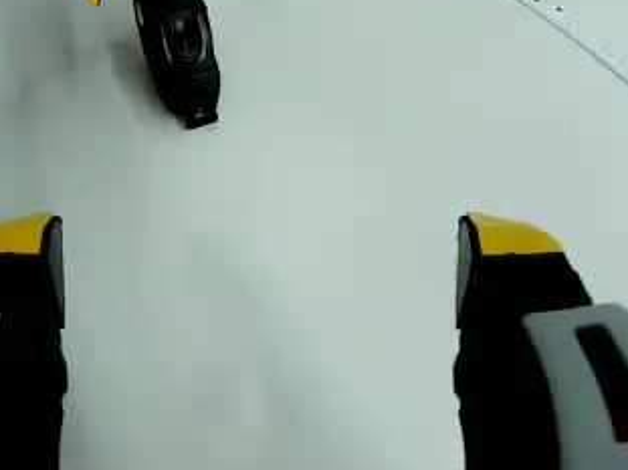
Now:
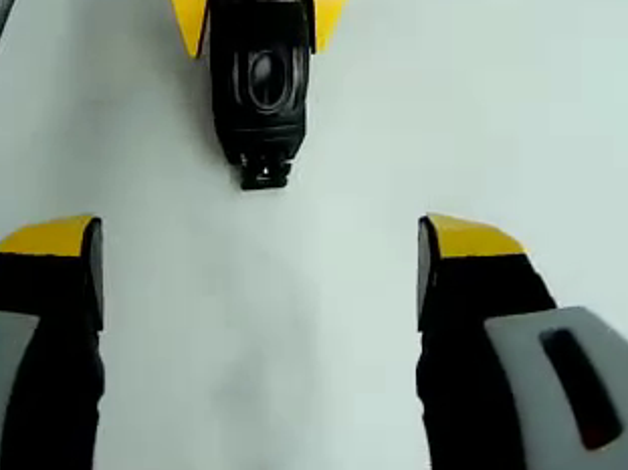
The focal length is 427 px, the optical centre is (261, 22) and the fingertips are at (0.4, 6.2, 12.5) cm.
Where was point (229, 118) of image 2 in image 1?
[167, 82]
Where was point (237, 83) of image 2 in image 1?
[167, 48]
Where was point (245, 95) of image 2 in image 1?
[174, 53]
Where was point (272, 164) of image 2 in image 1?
[204, 106]
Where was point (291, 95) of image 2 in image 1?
[202, 48]
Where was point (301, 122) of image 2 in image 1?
[215, 69]
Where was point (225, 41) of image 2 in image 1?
[150, 20]
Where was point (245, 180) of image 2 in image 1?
[187, 123]
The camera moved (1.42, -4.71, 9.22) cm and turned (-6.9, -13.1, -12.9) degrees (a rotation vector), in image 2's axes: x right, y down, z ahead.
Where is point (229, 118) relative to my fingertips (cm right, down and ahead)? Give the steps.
In image 1: (167, 82)
Lens distortion: small
With the camera's turn undone = (167, 82) rotated by (6.9, 13.1, 12.9) degrees = (261, 19)
Disparity in y = 19 - 118 = -99 px
Pixels from centre = 19 - 22 = -3 px
Depth = (focal length · move down - pixels from centre · move ahead) / disparity = (427 · (-4.71) - (-3) · 9.22) / (-99) = (-2011.17 - (-27.66)) / (-99) = -1983.51 / (-99) = 20.0 cm
Right of the camera = (x - centre x) · depth / focal length = (229 - 261) · 20.0 / 427 = -1.5 cm
Down from the camera = (y - centre y) · depth / focal length = (118 - 22) · 20.0 / 427 = 4.5 cm
From the fingertips = (right, down, depth) - fingertips = (-1.5, 4.5, 20.0) - (0.4, 6.2, 12.5) = (-1.9, -1.7, 7.5) cm
Between the fingers? no
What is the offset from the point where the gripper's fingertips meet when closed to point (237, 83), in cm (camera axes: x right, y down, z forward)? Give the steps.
In image 1: (167, 48)
Lens distortion: small
With the camera's turn undone = (167, 48) rotated by (6.9, 13.1, 12.9) degrees = (268, -14)
Disparity in y = -14 - 83 = -97 px
Pixels from centre = -14 - 22 = -36 px
Depth = (focal length · move down - pixels from centre · move ahead) / disparity = (427 · (-4.71) - (-36) · 9.22) / (-97) = (-2011.17 - (-331.92)) / (-97) = -1679.25 / (-97) = 17.3 cm
Right of the camera = (x - centre x) · depth / focal length = (237 - 261) · 17.3 / 427 = -1.0 cm
Down from the camera = (y - centre y) · depth / focal length = (83 - 22) · 17.3 / 427 = 2.5 cm
From the fingertips = (right, down, depth) - fingertips = (-1.0, 2.5, 17.3) - (0.4, 6.2, 12.5) = (-1.4, -3.7, 4.8) cm
Between the fingers? no
